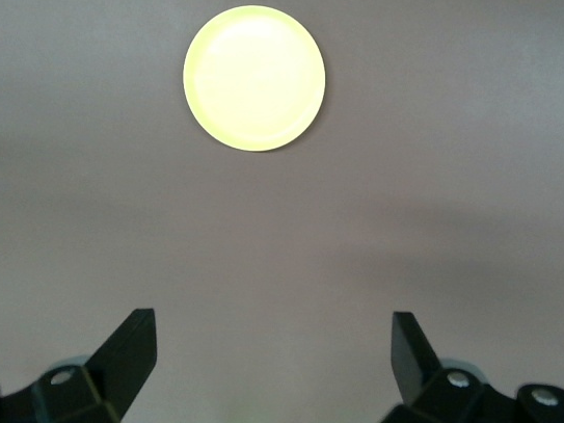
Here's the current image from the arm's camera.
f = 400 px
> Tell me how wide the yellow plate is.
Roughly 18.6 cm
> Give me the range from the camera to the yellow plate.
Roughly 53.4 cm
